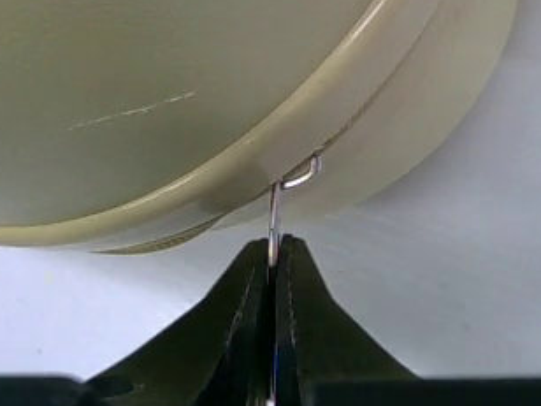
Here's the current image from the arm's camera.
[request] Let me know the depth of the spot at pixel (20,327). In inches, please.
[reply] 12.4 in
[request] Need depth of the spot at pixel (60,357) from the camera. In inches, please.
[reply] 11.9 in
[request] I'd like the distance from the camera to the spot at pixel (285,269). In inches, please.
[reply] 4.8 in
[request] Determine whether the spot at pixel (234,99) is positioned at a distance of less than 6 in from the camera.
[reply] yep
